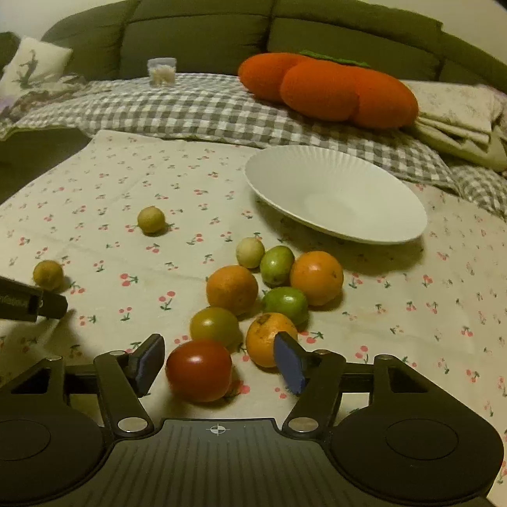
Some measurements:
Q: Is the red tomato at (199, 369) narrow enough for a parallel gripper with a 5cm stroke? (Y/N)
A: Y
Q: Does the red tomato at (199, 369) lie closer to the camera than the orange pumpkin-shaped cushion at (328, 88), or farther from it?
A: closer
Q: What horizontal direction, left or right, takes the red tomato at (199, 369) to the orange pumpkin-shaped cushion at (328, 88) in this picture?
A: right
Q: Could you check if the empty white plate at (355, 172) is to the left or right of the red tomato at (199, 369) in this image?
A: right
